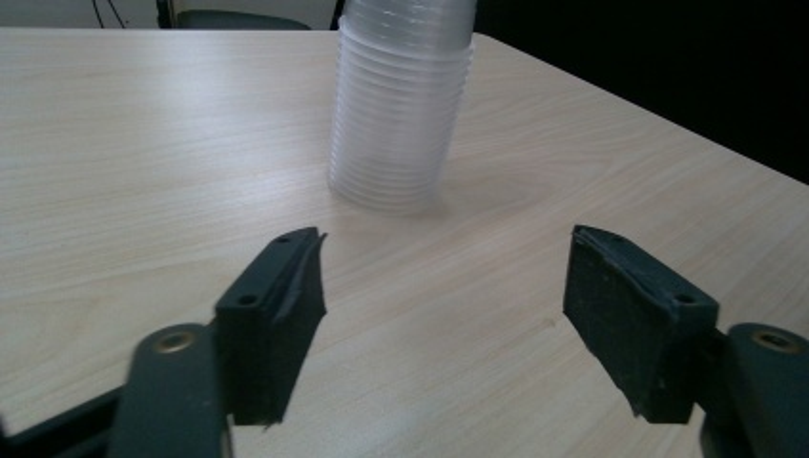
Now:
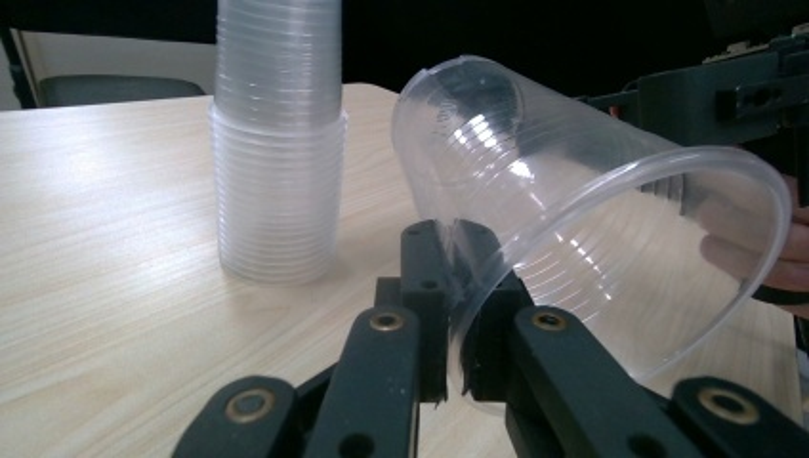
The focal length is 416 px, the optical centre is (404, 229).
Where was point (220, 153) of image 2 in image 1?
[344, 71]
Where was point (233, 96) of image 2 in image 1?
[366, 10]
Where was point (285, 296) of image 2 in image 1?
[385, 225]
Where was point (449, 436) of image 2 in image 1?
[538, 386]
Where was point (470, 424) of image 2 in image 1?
[561, 380]
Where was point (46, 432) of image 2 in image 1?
[177, 301]
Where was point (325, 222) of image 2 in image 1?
[434, 156]
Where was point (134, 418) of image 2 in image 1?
hidden
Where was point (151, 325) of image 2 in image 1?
[264, 229]
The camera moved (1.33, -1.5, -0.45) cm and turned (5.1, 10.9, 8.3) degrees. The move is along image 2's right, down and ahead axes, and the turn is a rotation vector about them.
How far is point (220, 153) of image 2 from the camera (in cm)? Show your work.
Same point in image 1: (344, 71)
Lens distortion: small
Corrected for the turn = (344, 71) rotated by (-5.1, -10.9, -8.3) degrees = (243, 121)
Shift in y = 121 − 153 = -32 px
Pixels from centre = 121 − 229 = -108 px
Depth = (focal length × move down − pixels from centre × move ahead) / shift = (416 × (-1.5) − (-108) × (-0.45)) / (-32) = (-624 − 48.6) / (-32) = -672.6 / (-32) = 21.0 cm
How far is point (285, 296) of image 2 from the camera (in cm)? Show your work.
Same point in image 1: (385, 225)
Lens distortion: small
Corrected for the turn = (385, 225) rotated by (-5.1, -10.9, -8.3) degrees = (306, 271)
Shift in y = 271 − 296 = -25 px
Pixels from centre = 271 − 229 = 42 px
Depth = (focal length × move down − pixels from centre × move ahead) / shift = (416 × (-1.5) − 42 × (-0.45)) / (-25) = (-624 − (-18.9)) / (-25) = -605.1 / (-25) = 24.2 cm
